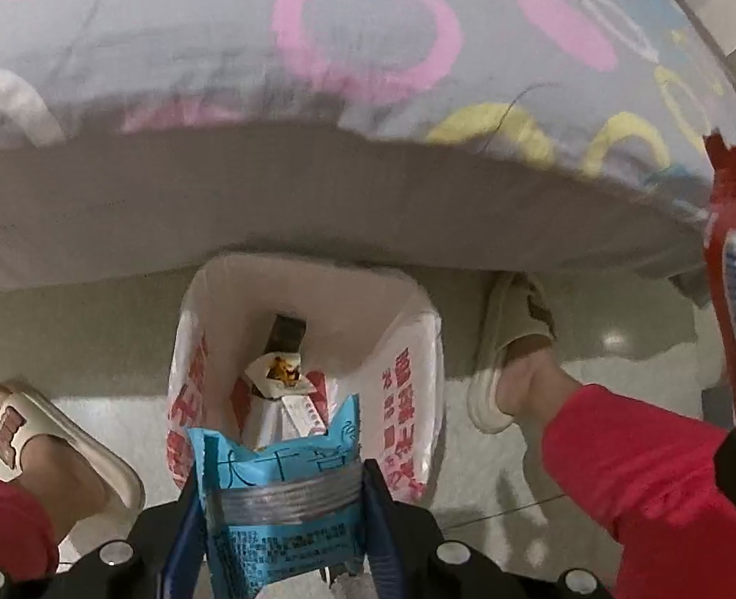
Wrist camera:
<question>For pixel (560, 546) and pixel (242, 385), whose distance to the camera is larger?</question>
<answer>pixel (560, 546)</answer>
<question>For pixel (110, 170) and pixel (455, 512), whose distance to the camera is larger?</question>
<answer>pixel (455, 512)</answer>
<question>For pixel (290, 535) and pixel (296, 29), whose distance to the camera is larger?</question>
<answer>pixel (296, 29)</answer>
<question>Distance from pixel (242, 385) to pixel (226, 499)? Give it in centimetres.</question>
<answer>44.2 cm</answer>
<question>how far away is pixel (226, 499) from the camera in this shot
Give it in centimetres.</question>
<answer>9.1 cm</answer>
